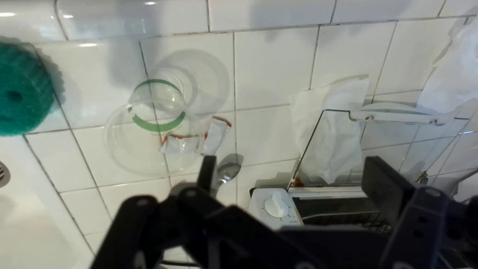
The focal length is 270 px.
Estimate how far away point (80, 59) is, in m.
0.32
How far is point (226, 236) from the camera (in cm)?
8.6
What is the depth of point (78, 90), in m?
0.34
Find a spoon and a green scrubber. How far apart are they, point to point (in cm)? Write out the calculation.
Spoon: at (228, 172), depth ~ 43.4 cm
Green scrubber: at (22, 89), depth ~ 28.6 cm
Gap in the image plane ~ 23.5 cm
Depth gap = 43.4 - 28.6 = 14.8 cm
Total distance = sqrt(gap in the image plane**2 + depth gap**2) = sqrt(23.5**2 + 14.8**2) = 27.8 cm
